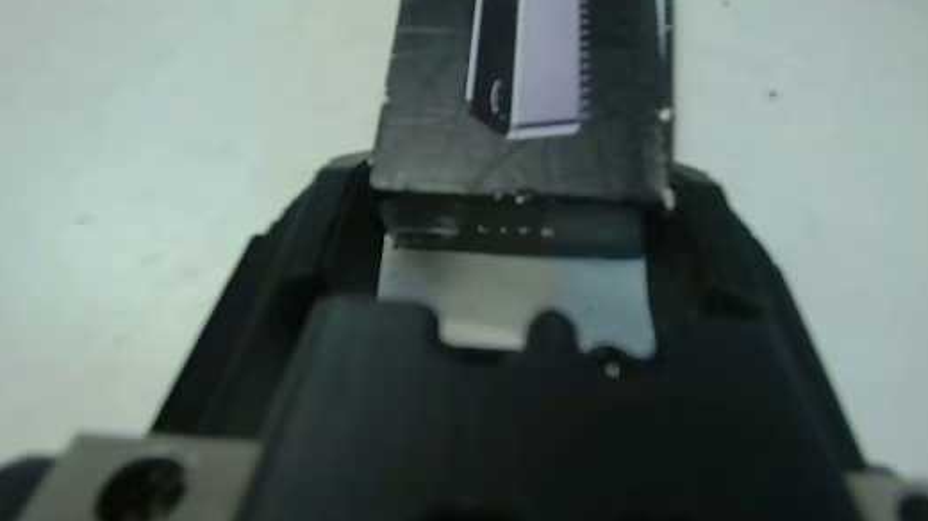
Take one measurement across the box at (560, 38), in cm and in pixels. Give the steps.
Real span ≈ 5.4 cm
Edges: (397, 32), (661, 43)
Apparent span = √((661 − 397)² + (43 − 32)²) = 264 px
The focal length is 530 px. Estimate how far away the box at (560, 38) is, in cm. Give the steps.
Distance from the camera = focal length × real span / apparent span = 530 × 5.4 / 264 = 10.8 cm
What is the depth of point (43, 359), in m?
0.105
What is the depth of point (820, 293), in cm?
14.5
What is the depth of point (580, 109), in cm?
10.0
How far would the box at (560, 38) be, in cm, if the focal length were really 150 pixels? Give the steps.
Distance from the camera = focal length × real span / apparent span = 150 × 5.4 / 264 = 3.1 cm
